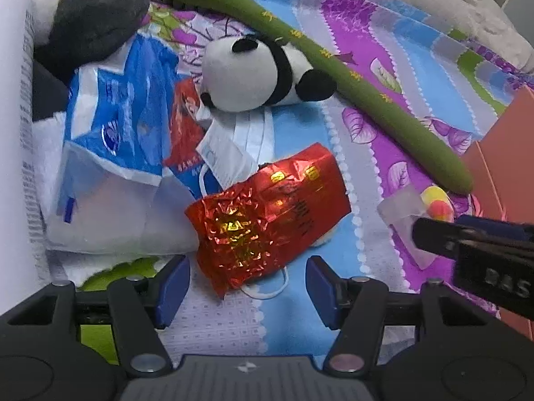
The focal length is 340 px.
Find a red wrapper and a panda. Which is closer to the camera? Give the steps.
Red wrapper: pixel (253, 228), depth ≈ 17.9 cm
Panda: pixel (250, 71), depth ≈ 23.1 cm
Compare the depths: 17.9 < 23.1
Closer to the camera: red wrapper
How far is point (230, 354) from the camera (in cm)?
16.2
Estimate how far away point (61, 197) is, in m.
0.150
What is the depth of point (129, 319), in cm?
7.5
